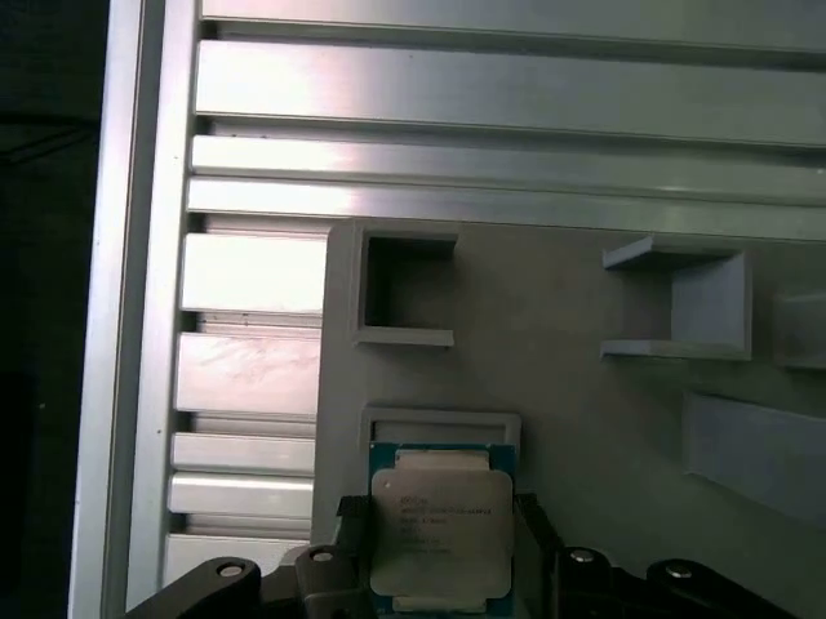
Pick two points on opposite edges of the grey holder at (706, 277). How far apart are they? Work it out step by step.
Physical span ≈ 3.6 cm
Edge pixels: (674, 356), (679, 244)
Apparent span = √((679 - 674)² + (356 - 244)²) = 112 px
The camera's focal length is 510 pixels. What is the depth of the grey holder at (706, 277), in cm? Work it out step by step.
Distance from the camera = focal length × physical span / apparent span = 510 × 3.6 / 112 = 16.4 cm
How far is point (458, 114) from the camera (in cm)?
20.8
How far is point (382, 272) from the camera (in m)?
0.195
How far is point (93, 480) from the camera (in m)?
0.201
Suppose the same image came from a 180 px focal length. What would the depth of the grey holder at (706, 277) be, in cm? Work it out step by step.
Distance from the camera = focal length × physical span / apparent span = 180 × 3.6 / 112 = 5.8 cm
